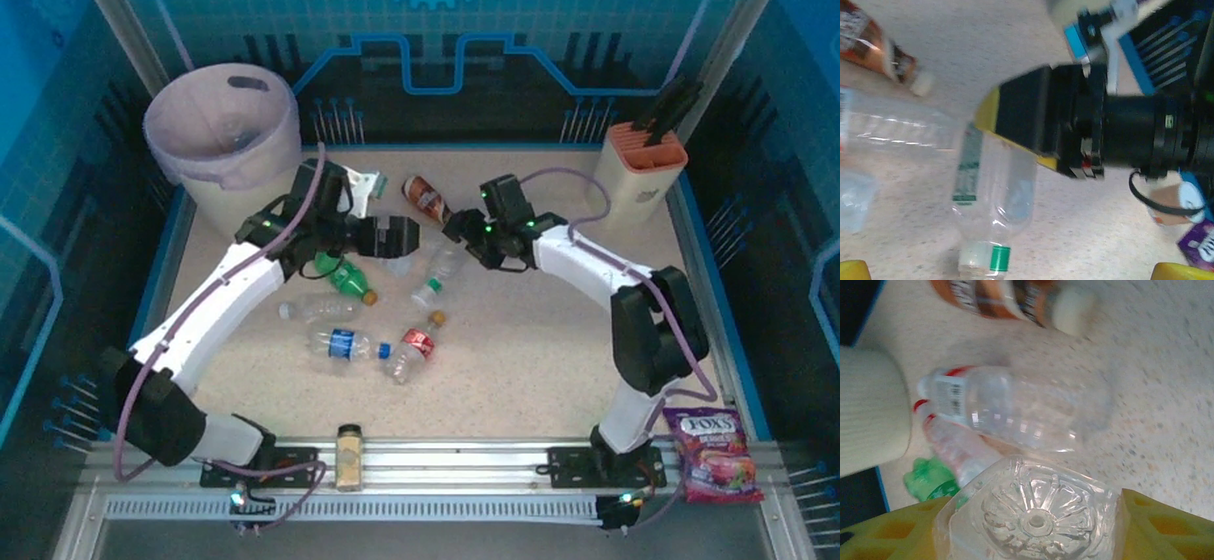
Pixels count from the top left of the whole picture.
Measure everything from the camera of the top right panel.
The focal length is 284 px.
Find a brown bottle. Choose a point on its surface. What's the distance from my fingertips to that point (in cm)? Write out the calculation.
Where the fingertips would meet: pixel (1009, 278), depth ~ 9.3 cm
Brown bottle: pixel (848, 33), depth ~ 27.9 cm
Ahead = object depth - fingertip depth = 27.9 - 9.3 = 18.6 cm
Right of the fingertips ~ -15.7 cm
Down from the fingertips ~ -17.5 cm
Straight-line distance = sqrt(ahead**2 + right**2 + down**2) = sqrt(18.6**2 + (-15.7)**2 + (-17.5)**2) = 30.0 cm
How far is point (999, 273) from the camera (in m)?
0.220
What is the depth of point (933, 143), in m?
0.291
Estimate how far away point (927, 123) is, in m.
0.293
